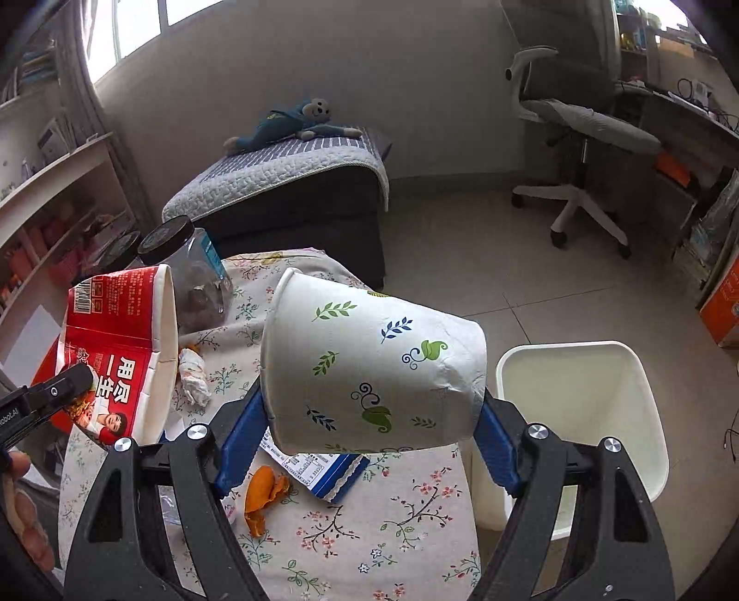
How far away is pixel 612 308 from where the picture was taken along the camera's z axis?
0.61 metres

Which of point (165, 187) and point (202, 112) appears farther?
point (165, 187)

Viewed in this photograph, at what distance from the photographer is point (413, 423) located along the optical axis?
92mm

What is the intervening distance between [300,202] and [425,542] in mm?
605

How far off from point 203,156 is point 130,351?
120.7 cm

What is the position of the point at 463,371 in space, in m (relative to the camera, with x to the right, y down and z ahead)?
(0.032, 0.023, 0.091)

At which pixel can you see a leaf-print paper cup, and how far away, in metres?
(374,365), 0.091 metres

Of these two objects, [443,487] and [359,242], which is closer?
[443,487]

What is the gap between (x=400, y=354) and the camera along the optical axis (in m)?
0.09

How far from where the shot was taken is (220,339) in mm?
353

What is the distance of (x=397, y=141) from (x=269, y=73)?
2.009ft

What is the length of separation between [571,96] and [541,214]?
0.54m

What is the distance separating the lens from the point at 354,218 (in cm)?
62.2

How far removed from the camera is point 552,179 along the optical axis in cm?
106.7

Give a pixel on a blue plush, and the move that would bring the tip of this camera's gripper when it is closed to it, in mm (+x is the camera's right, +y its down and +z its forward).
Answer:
(296, 120), offset (-227, -592, 597)

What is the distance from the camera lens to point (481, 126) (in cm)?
100.9

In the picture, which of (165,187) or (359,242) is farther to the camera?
(165,187)

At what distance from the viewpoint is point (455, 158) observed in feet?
3.67

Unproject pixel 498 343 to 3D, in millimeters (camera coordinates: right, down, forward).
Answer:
(297, 96, 613)
